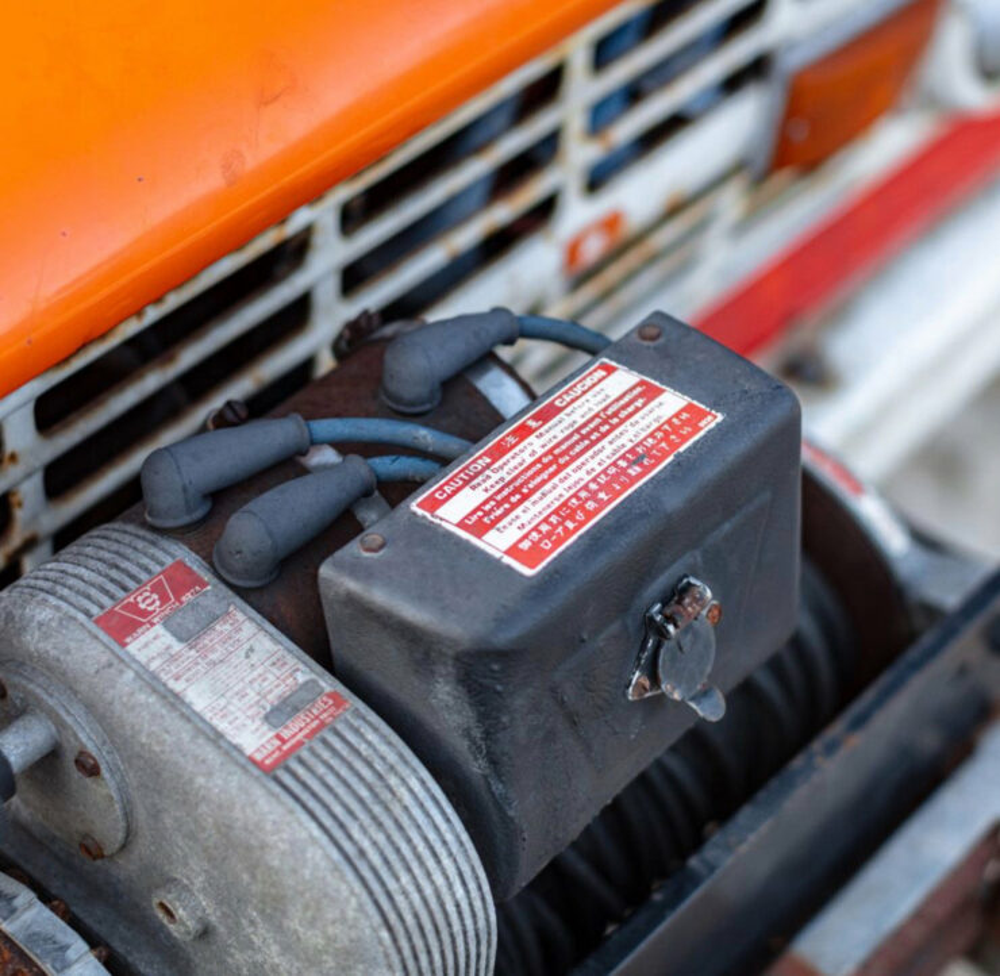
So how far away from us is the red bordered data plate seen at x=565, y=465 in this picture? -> 98.8 cm, roughly.
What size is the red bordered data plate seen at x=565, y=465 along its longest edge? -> About 10.3 cm, I think.
